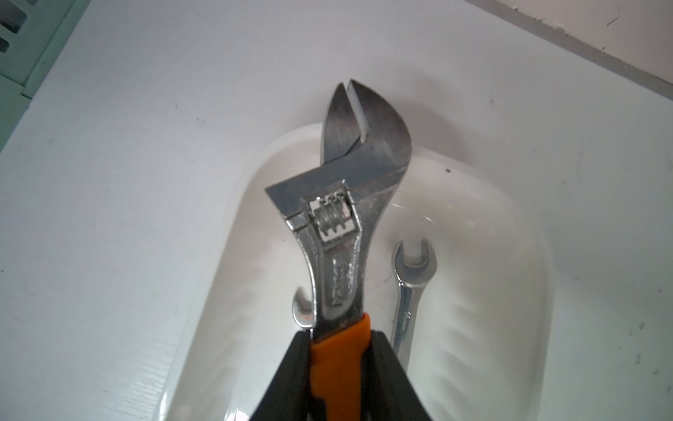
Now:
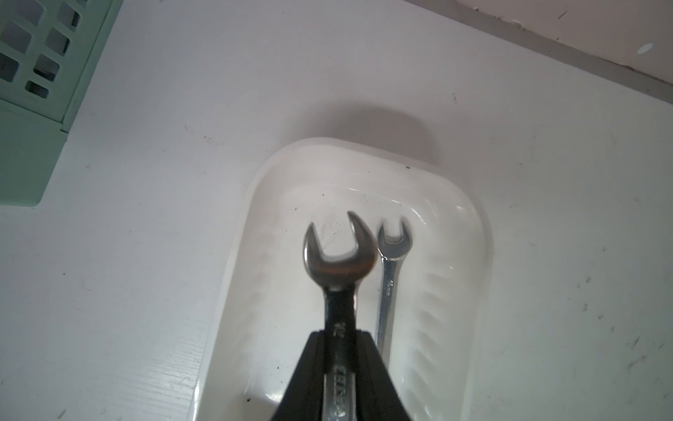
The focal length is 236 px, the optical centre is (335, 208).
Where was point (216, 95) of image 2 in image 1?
[215, 73]
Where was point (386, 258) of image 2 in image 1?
[403, 283]
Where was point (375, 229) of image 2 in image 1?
[393, 246]
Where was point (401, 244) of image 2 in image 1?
[423, 267]
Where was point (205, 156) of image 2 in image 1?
[195, 142]
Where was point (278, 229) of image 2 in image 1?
[275, 236]
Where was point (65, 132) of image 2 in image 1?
[28, 97]
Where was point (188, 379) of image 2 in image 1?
[146, 419]
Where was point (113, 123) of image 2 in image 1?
[88, 93]
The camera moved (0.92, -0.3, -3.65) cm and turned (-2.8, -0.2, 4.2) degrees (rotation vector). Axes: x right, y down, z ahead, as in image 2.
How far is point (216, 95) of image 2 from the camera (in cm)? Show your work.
Match in image 1: (215, 73)
Lens distortion: small, but non-square pixels can throw off triangulation
Estimated depth ~ 21.1 cm
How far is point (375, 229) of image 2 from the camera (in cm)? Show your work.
Match in image 1: (393, 246)
Lens distortion: small
Corrected for the turn = (393, 246) rotated by (2.8, 0.2, -4.2) degrees = (396, 230)
Disparity in x = 396 - 375 = 21 px
Pixels from centre = 396 - 335 = 61 px
Depth = (focal length * move right - pixels from centre * move ahead) / disparity = (236 * 0.92 - 61 * (-3.65)) / 21 = (217.12 - (-222.65)) / 21 = 439.77 / 21 = 20.9 cm
